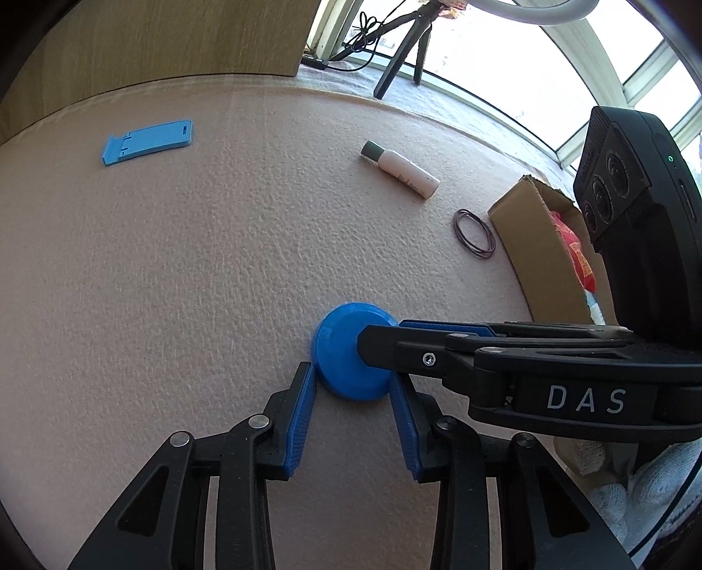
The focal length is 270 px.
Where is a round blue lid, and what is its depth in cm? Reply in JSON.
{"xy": [347, 376], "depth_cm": 12.1}
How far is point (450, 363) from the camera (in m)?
0.078
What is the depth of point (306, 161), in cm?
18.7
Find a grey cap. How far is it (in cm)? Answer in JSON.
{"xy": [371, 151], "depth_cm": 20.2}
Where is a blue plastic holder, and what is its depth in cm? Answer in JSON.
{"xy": [169, 135], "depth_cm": 14.7}
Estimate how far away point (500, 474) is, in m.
0.060
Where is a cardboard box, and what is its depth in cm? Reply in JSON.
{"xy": [520, 216], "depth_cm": 21.3}
